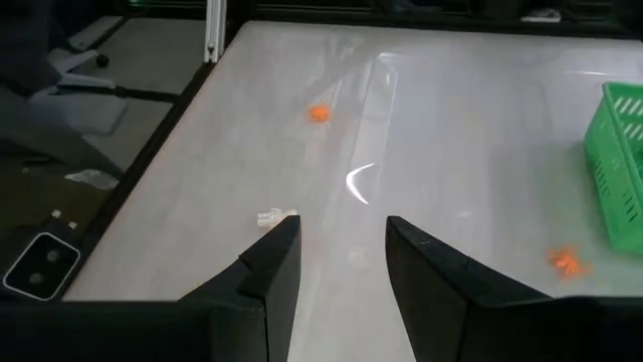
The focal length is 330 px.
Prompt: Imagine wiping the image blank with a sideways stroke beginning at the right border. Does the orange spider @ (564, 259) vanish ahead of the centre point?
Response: yes

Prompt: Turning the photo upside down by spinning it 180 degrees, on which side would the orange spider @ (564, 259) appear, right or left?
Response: left

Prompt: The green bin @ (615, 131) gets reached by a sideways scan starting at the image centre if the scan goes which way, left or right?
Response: right

